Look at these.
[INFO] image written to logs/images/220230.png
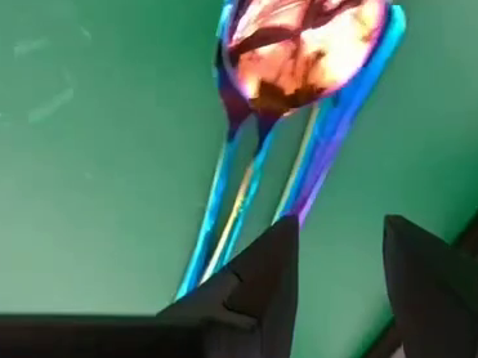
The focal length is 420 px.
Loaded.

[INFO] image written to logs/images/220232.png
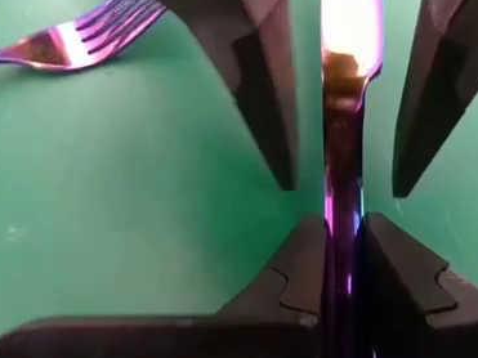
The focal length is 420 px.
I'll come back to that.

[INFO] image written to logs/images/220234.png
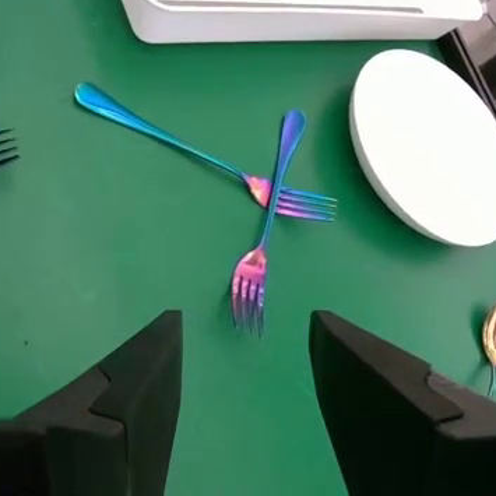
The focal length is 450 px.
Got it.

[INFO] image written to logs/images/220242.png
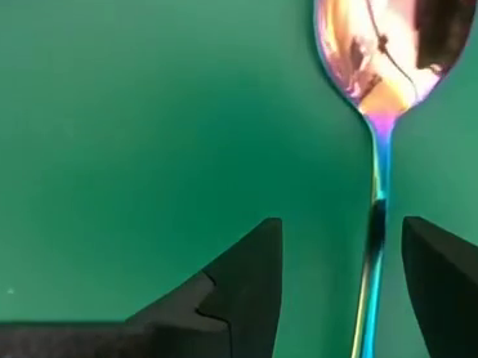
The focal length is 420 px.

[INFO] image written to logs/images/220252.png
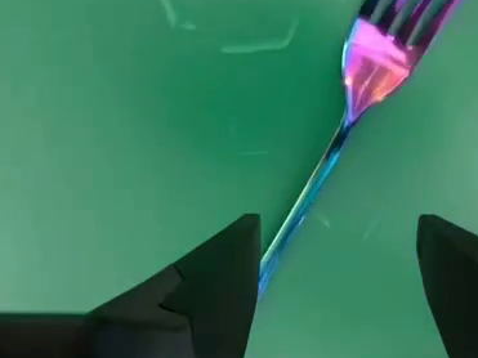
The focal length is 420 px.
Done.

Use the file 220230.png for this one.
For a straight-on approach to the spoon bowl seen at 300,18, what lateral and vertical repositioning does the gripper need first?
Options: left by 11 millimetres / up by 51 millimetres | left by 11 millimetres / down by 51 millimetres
left by 11 millimetres / up by 51 millimetres
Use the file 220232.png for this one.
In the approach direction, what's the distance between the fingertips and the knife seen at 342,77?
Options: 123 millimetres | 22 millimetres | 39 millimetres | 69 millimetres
22 millimetres
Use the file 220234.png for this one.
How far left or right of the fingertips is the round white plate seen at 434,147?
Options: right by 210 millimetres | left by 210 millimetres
right by 210 millimetres
